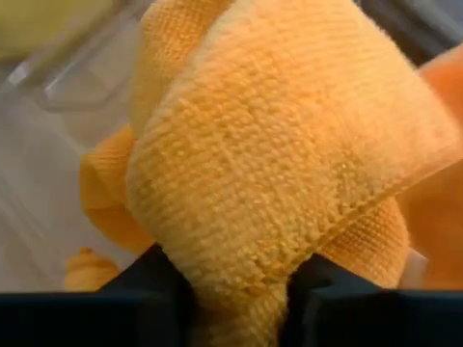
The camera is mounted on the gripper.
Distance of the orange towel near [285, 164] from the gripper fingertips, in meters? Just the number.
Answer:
0.047
